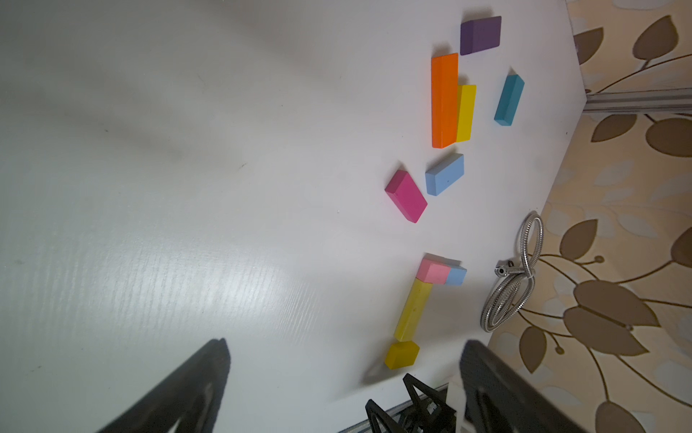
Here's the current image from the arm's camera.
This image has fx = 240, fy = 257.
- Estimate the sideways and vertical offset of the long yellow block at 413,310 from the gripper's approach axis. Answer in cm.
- It's 9.7 cm right and 18.2 cm down in the gripper's frame.
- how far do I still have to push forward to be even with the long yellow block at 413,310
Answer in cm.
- 18.9 cm along the approach axis.
